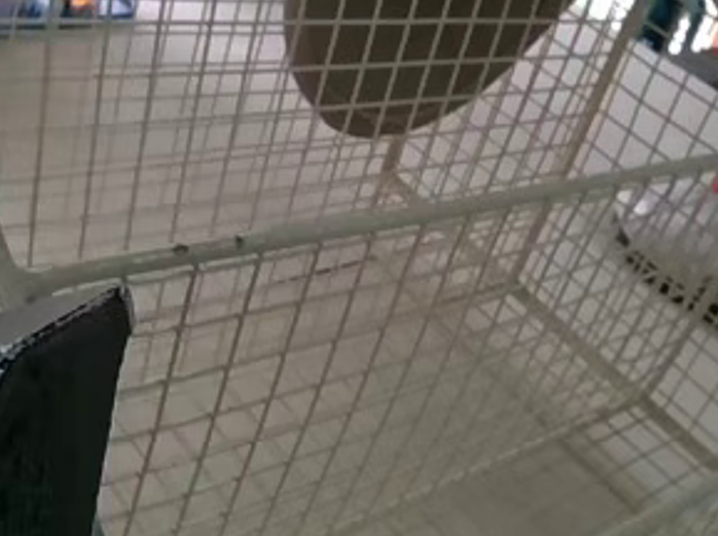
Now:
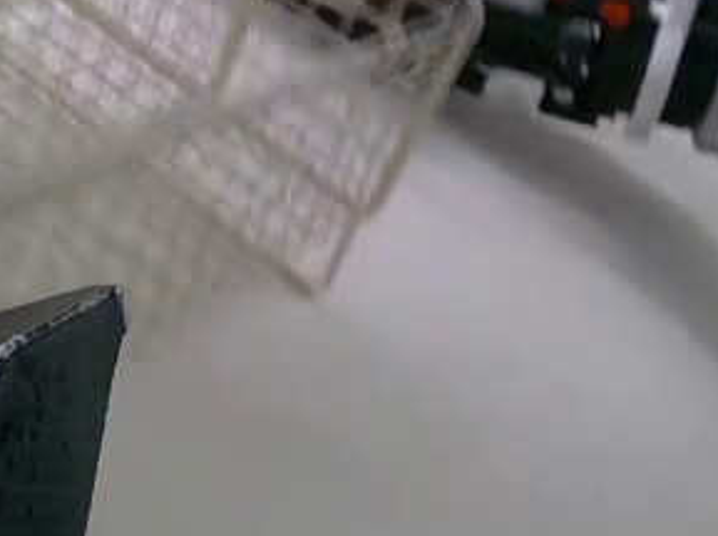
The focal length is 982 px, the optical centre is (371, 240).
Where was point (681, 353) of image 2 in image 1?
out of view
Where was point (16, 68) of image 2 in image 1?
[467, 355]
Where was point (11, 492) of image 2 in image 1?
on the gripper
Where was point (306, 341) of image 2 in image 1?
out of view
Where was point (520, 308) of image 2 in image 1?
out of view
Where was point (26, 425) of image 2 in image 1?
on the gripper
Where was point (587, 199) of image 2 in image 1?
out of view
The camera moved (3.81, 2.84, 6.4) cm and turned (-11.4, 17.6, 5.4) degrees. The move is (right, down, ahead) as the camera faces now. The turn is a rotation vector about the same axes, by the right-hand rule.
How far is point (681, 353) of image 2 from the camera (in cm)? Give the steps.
Same point in image 1: out of view, so can't triangulate
Depth by eye ≈ 36.7 cm
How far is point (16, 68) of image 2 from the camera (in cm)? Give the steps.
Same point in image 1: (467, 355)
Lens distortion: small
With the camera's turn undone = (467, 355) rotated by (11.4, -17.6, -5.4) degrees = (163, 163)
Shift in x = 163 - 16 = 147 px
Pixels from centre = 163 - 371 = -208 px
Depth = (focal length * move right - pixels from centre * move ahead) / shift = (982 * 3.81 - (-208) * 6.4) / 147 = (3741.42 - (-1331.2)) / 147 = 5072.62 / 147 = 34.5 cm
